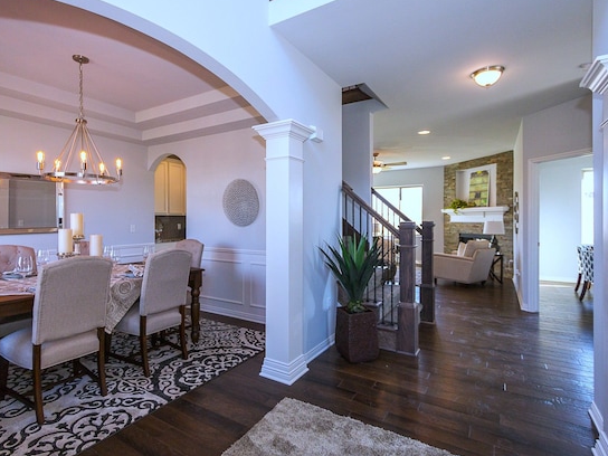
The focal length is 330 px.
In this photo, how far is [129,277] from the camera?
2761mm

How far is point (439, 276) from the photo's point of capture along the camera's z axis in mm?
6621

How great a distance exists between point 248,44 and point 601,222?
2473 millimetres

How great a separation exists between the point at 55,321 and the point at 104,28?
208cm

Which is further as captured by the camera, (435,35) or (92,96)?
(92,96)

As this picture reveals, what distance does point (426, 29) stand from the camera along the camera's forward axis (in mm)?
2545

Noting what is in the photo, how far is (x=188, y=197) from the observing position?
15.6ft

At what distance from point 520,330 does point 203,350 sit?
3.56 m

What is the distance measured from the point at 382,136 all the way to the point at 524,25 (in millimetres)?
3553

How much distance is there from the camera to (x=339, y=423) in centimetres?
208

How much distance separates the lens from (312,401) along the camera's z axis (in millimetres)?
2340

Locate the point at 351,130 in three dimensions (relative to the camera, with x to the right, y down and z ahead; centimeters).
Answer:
(64, -134, 462)

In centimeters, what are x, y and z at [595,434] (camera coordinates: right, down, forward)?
(171, 122, 205)

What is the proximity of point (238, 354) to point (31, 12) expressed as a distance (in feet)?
10.1

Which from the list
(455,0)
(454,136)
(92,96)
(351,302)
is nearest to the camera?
(455,0)

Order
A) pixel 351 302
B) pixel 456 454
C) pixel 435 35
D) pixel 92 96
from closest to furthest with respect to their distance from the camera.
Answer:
pixel 456 454 → pixel 435 35 → pixel 351 302 → pixel 92 96

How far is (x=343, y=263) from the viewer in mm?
3057

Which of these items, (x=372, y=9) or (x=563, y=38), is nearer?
(x=372, y=9)

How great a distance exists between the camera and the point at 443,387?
260 cm

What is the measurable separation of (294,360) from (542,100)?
433cm

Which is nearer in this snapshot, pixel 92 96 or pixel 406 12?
pixel 406 12

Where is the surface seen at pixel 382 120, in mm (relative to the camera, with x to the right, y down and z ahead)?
(1150, -1591, 5000)

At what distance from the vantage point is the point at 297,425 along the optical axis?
2.05 m
